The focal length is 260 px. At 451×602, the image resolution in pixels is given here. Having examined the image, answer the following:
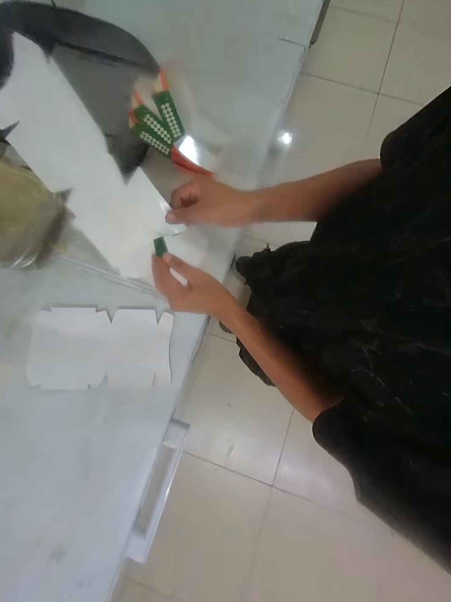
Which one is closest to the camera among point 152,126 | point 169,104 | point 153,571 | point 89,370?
point 169,104

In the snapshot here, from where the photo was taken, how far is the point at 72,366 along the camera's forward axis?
58.1 cm

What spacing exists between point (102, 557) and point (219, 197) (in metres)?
0.762

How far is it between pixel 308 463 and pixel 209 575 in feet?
2.519

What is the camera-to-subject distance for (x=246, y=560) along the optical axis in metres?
1.519

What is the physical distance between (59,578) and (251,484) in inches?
42.13

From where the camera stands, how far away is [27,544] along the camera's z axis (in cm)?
54.4

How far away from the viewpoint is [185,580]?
141.4 centimetres

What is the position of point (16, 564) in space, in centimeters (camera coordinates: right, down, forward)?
(-40.8, 50.5, 52.8)

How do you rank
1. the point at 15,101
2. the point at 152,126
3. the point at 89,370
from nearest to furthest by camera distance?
the point at 15,101
the point at 152,126
the point at 89,370

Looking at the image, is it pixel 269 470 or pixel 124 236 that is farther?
pixel 269 470

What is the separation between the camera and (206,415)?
1447 mm

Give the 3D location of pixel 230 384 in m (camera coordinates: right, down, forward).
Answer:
(0.020, 0.451, 1.490)

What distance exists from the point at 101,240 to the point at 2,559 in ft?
2.101

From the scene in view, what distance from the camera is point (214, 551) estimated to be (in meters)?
1.504

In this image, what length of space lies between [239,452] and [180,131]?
1499 mm

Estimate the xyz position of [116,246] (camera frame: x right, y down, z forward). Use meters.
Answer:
(-0.196, -0.101, 0.441)

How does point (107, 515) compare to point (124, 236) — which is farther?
point (107, 515)

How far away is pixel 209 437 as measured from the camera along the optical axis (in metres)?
1.446

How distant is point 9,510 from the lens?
55.1 cm

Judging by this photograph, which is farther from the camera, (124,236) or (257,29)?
(257,29)

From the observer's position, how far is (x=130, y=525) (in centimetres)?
60.3

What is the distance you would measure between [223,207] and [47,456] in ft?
2.213
